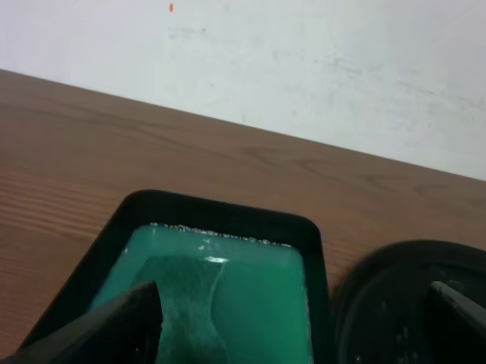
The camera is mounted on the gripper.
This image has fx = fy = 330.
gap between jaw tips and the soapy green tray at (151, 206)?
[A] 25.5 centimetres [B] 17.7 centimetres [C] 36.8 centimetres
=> [A]
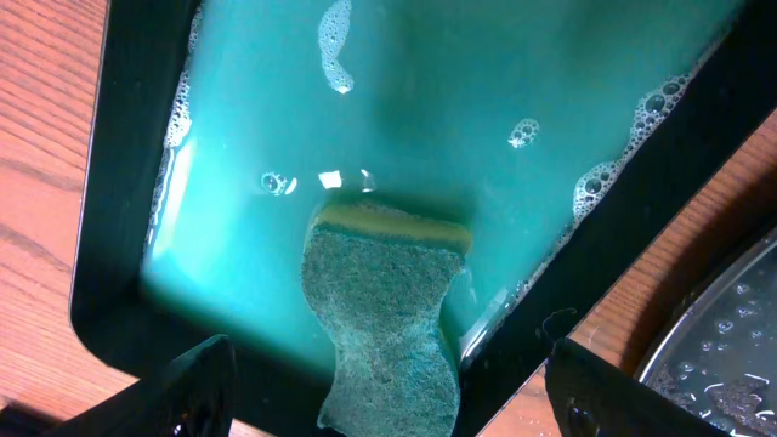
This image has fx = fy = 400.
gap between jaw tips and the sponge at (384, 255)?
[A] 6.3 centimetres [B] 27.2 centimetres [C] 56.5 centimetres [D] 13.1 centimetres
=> [A]
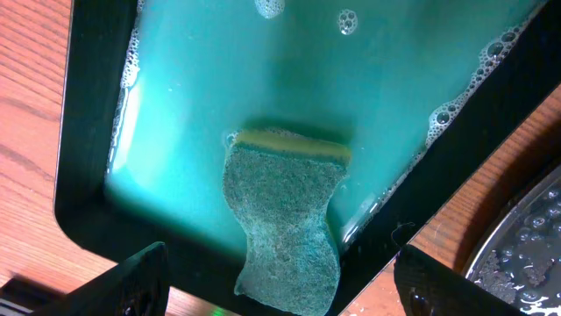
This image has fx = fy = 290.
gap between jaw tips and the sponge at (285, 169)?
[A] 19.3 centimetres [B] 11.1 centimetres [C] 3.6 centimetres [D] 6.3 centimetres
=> [D]
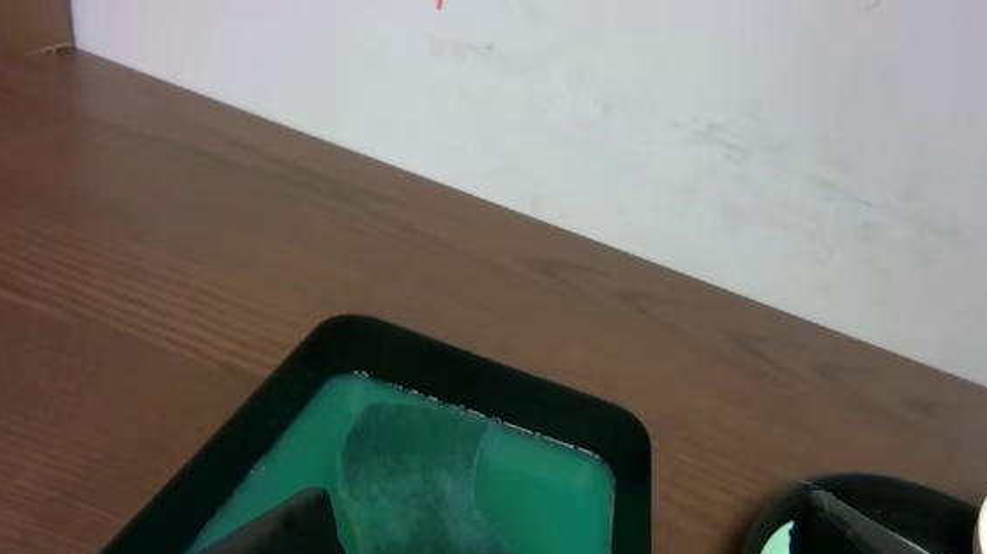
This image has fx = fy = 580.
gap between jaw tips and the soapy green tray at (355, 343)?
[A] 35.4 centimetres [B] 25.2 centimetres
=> [B]
